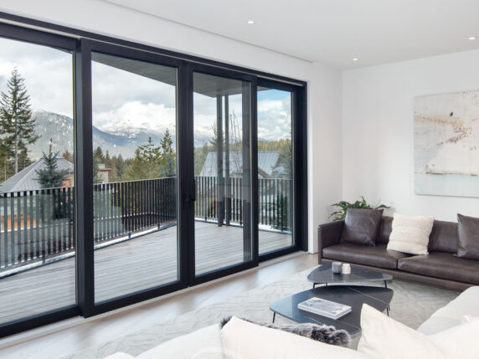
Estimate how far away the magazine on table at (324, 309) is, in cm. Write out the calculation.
Endpoints: (301, 302), (347, 314)
Actual span ≈ 31.2 cm
Span in the image = sqrt((347 - 301)^2 + (314 - 302)^2) = 48 px
Focal length ≈ 420 px
Depth = focal length * actual span / span in the image = 420 * 31.2 / 48 = 273.0 cm
